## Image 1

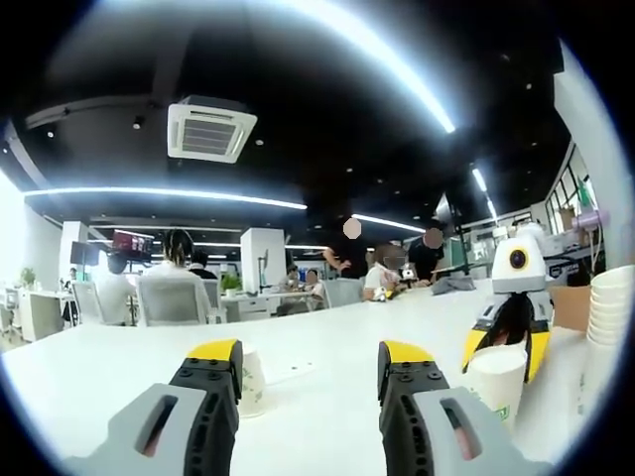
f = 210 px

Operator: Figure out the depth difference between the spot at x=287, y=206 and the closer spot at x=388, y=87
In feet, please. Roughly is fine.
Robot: 10 ft
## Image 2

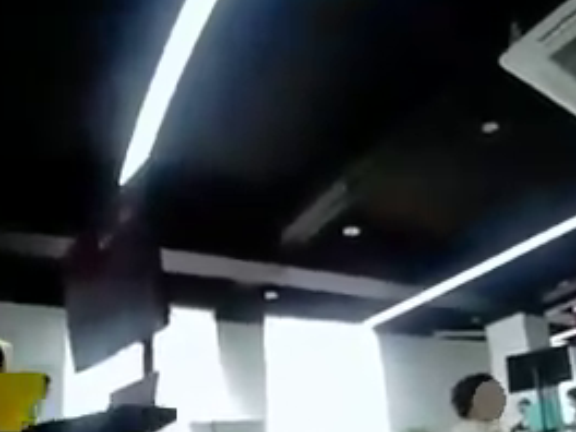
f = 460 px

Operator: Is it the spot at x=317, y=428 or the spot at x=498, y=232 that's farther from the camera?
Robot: the spot at x=317, y=428
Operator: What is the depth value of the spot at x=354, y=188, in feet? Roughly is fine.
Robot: 12 ft
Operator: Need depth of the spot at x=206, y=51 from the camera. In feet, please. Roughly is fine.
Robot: 8 ft
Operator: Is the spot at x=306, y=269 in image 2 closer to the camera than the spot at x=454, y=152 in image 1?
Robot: no
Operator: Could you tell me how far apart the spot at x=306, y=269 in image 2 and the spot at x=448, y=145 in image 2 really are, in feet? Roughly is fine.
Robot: 7 ft
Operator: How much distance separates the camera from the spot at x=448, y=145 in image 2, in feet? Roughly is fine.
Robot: 10 ft
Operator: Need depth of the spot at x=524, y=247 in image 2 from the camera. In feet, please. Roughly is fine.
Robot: 13 ft
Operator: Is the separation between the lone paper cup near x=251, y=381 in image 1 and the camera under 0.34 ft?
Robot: no
